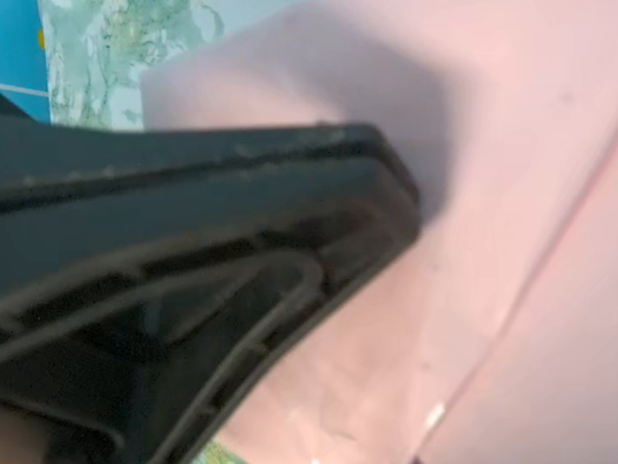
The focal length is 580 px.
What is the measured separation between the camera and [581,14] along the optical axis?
5.1 cm

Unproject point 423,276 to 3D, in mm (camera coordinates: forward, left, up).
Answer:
(73, -15, -5)

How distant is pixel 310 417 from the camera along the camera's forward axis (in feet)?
0.308

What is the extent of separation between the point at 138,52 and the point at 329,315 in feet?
1.202

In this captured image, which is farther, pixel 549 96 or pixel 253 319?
pixel 253 319

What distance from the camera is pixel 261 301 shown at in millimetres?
80

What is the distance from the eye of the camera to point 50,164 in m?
0.074

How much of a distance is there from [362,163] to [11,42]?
641mm

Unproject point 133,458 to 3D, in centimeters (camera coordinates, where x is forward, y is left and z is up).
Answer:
(9.8, 2.9, -3.5)

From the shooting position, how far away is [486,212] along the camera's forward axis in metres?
0.064

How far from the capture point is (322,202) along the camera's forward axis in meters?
0.063

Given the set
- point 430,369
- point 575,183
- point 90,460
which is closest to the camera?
point 575,183

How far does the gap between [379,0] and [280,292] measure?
3.7 cm

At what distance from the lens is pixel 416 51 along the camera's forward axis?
0.069 metres

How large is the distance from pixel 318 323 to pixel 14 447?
5.0cm

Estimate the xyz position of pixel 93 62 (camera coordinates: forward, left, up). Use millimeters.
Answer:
(463, 168, 126)

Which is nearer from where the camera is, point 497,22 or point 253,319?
point 497,22

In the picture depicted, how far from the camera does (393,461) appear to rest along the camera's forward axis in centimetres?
8.1

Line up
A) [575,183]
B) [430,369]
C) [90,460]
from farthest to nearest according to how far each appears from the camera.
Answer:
[90,460], [430,369], [575,183]

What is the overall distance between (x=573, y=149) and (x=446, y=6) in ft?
0.069

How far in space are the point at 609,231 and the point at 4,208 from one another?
0.229 ft

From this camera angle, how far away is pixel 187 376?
9.3 cm
